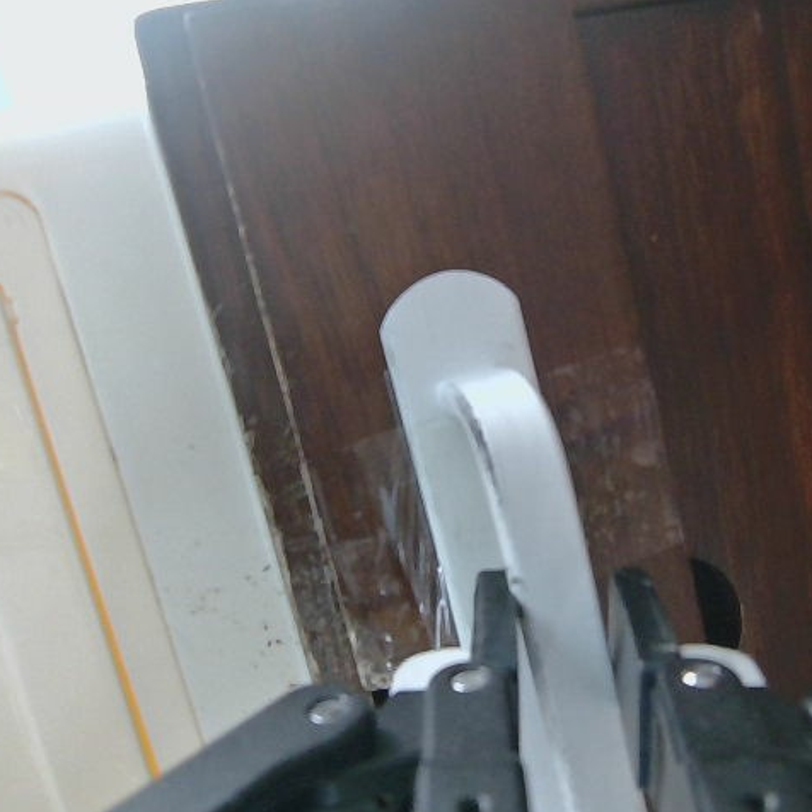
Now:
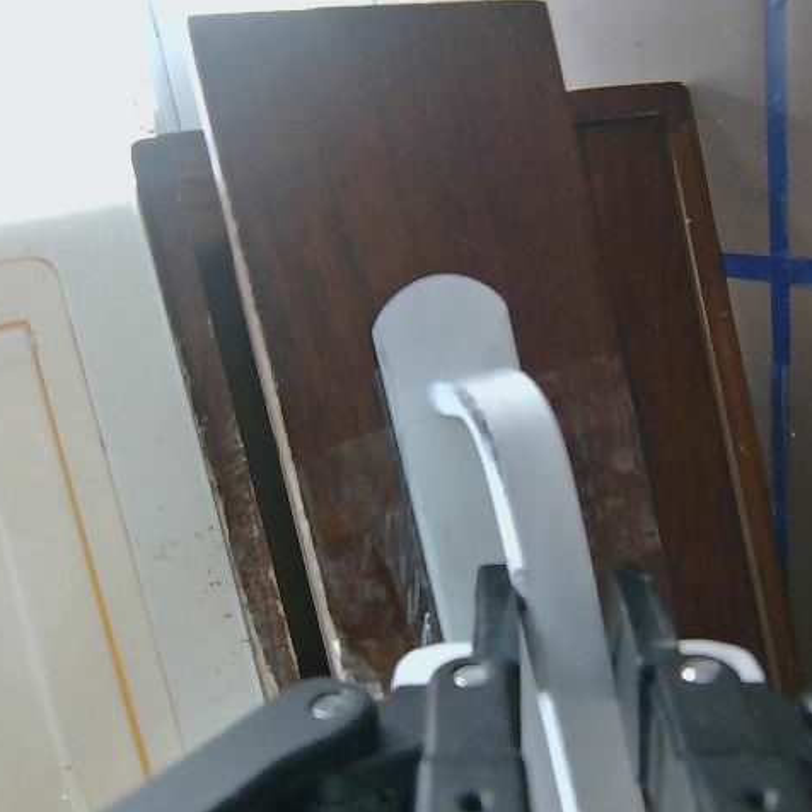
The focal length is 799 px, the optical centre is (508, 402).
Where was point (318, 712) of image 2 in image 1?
on the gripper
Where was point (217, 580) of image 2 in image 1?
[277, 638]
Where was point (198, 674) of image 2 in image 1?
hidden
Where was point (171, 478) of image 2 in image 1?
[210, 502]
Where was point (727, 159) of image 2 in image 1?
out of view
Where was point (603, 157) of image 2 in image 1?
[801, 34]
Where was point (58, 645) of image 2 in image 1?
[67, 731]
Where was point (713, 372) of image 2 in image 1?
out of view
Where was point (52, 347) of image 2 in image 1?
[36, 322]
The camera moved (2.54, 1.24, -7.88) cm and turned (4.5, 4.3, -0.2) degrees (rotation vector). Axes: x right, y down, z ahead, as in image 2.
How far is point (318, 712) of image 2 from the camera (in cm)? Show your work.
Same point in image 1: it moves with the camera, so can't triangulate
Depth by eye ~ 10.1 cm
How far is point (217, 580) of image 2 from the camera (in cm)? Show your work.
Same point in image 1: (277, 638)
Lens distortion: small
With the camera's turn undone = (277, 638) rotated by (-4.5, -4.3, 0.2) degrees = (202, 714)
Parallax in y = 714 - 580 = 134 px
Pixels from centre = 714 - 402 = 312 px
Depth = (focal length * move down - pixels from centre * move ahead) / parallax = (799 * 1.24 - 312 * (-7.88)) / 134 = (990.76 - (-2458.56)) / 134 = 3449.32 / 134 = 25.7 cm
